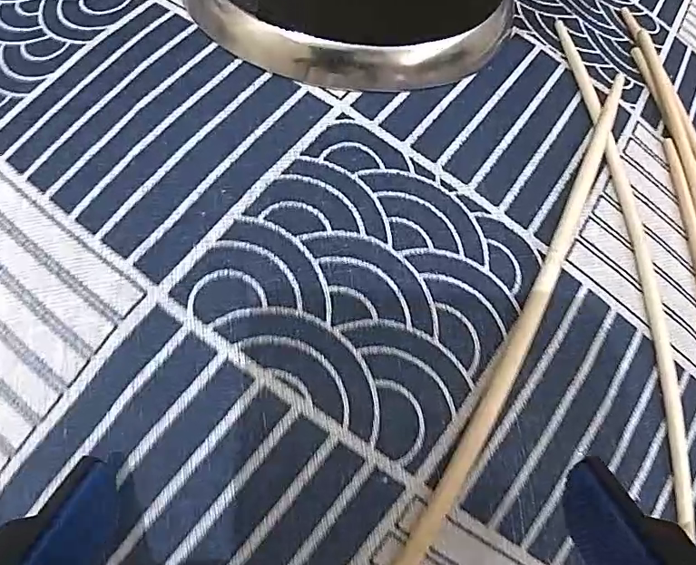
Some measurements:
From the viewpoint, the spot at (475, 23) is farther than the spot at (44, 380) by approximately 44 millimeters.
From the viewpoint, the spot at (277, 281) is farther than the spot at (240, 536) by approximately 22 millimeters.
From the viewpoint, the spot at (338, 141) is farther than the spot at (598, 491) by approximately 55 millimeters.
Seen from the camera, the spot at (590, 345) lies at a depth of 142 millimeters.
